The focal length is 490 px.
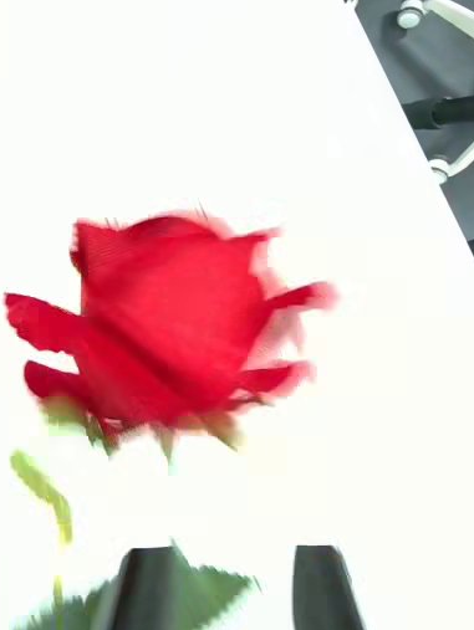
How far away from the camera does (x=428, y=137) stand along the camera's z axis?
122.6cm

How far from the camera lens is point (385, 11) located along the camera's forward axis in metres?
1.225

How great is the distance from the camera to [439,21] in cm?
125.1

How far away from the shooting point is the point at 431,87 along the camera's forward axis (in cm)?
123.9

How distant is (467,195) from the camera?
1.247m

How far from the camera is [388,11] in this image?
4.023ft

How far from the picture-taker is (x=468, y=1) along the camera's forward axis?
1276 mm
